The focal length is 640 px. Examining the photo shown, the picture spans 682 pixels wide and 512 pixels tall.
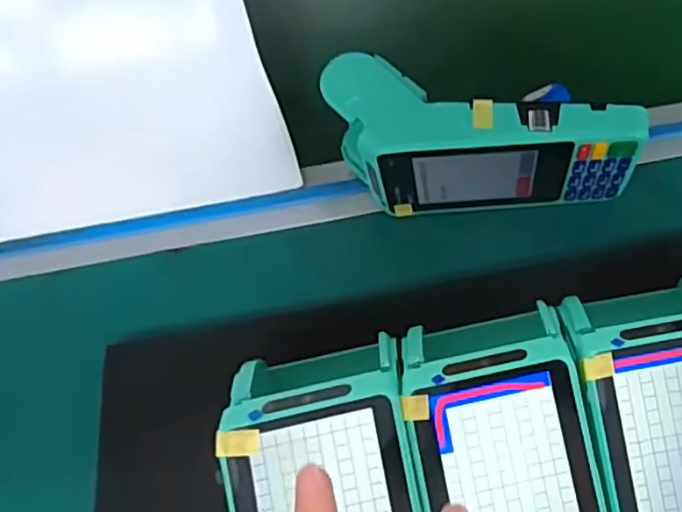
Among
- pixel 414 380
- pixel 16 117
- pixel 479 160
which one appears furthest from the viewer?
pixel 16 117

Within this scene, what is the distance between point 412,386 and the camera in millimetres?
277

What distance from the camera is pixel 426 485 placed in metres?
0.268

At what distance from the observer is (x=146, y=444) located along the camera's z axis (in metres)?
0.359

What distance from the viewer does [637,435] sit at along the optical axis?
25.5cm

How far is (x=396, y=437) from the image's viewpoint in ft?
0.891

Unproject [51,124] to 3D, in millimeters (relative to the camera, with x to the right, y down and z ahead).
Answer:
(-260, -126, 713)

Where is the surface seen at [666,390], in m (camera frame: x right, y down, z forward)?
(0.142, 0.060, 0.255)

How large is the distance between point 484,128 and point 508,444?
6.03 inches

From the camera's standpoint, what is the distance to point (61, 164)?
2.401ft

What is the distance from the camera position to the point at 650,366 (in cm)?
25.7

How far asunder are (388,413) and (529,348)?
0.066 metres

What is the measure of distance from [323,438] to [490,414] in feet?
0.230

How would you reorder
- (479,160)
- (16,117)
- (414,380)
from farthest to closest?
(16,117) → (479,160) → (414,380)

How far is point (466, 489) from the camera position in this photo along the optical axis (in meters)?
0.264

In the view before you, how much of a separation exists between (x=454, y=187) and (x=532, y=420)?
0.144 metres

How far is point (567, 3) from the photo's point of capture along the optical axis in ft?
2.921

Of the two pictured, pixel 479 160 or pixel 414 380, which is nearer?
pixel 414 380

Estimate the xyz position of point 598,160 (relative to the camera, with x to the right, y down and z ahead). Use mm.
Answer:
(139, -51, 322)

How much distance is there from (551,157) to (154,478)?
0.851 ft

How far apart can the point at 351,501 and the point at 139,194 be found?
601 mm

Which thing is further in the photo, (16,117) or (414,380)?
(16,117)
